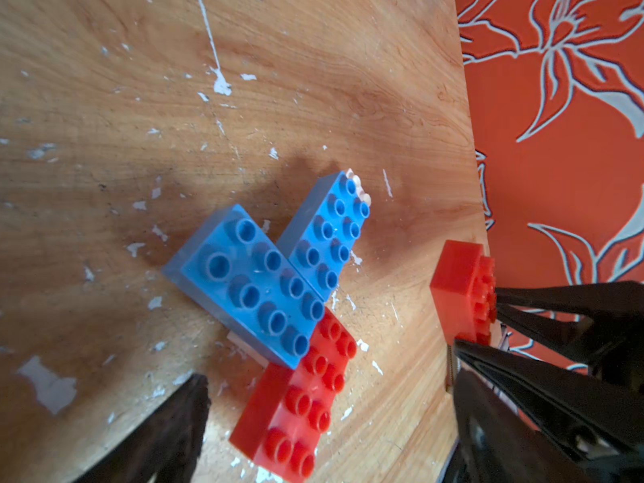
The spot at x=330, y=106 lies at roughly 209 mm from the camera.
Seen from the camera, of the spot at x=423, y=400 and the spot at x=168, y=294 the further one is the spot at x=423, y=400.
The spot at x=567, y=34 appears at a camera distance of 466 mm.
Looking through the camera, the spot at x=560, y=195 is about 501 mm away.
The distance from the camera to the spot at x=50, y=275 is 92 mm.
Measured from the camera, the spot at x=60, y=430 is 91 mm away.
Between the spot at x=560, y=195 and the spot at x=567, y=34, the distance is 264 mm.
